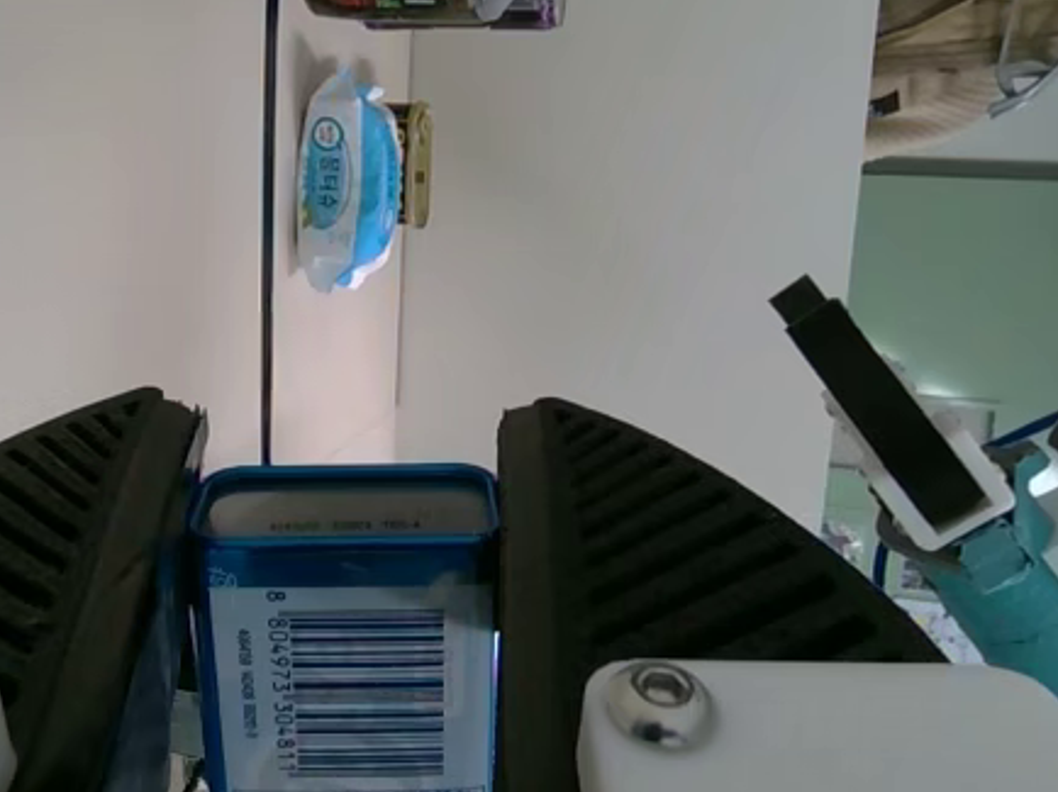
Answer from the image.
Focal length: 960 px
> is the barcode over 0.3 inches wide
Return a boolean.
True
